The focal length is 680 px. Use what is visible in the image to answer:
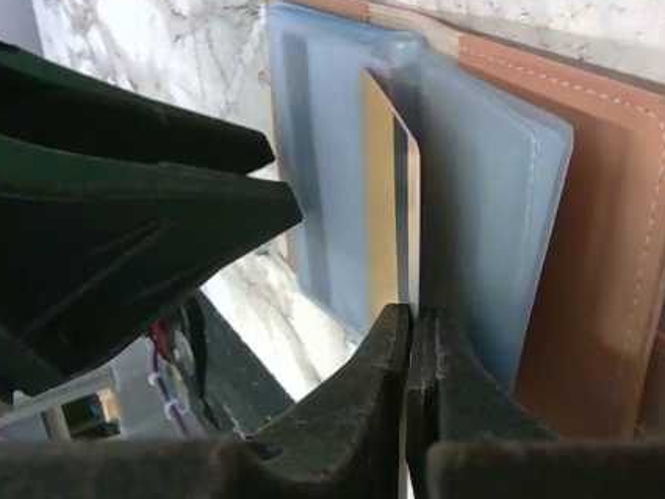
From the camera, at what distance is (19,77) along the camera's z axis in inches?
7.37

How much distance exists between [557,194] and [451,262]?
0.116 ft

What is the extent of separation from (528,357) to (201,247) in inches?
4.02

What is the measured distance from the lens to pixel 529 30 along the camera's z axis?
128 millimetres

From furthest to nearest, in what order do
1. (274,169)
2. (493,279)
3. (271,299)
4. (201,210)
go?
(271,299) → (274,169) → (201,210) → (493,279)

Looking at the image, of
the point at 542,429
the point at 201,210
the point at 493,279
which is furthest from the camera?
the point at 201,210

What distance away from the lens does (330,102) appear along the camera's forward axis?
18.0 cm

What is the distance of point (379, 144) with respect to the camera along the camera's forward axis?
158mm

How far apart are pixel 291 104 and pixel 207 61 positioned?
103 mm

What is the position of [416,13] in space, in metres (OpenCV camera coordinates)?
(0.020, -0.055, 0.156)

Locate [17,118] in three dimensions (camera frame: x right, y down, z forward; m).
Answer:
(-0.081, -0.035, 0.193)

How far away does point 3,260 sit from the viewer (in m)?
0.18

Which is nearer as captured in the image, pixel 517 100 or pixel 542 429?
pixel 542 429

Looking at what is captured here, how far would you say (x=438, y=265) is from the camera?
0.496 ft

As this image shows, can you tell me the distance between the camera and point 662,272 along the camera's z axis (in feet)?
0.36

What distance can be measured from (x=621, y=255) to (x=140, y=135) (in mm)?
144

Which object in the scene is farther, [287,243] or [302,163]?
[287,243]

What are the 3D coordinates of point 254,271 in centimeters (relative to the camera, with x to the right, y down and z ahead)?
(-3.3, 1.0, 31.2)

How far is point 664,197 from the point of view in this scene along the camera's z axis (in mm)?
104

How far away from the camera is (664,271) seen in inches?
4.31

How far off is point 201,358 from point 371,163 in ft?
0.97

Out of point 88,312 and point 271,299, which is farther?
point 271,299

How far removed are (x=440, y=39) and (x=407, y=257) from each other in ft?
0.16
